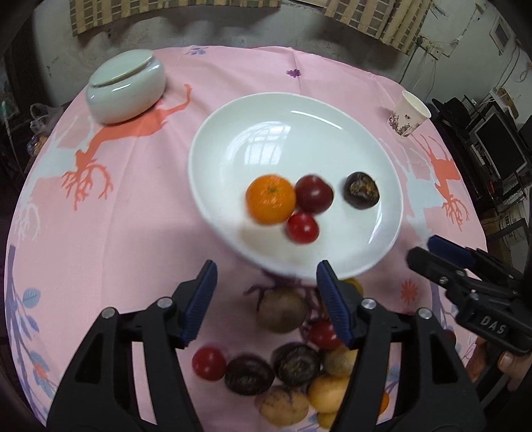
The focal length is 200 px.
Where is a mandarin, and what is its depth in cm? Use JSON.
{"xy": [270, 197], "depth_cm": 17.1}
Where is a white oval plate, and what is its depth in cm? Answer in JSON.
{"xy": [289, 135], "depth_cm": 25.8}
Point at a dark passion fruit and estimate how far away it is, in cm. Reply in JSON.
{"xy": [361, 192], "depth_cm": 21.0}
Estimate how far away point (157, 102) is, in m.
0.257
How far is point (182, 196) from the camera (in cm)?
20.0
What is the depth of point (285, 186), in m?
0.177
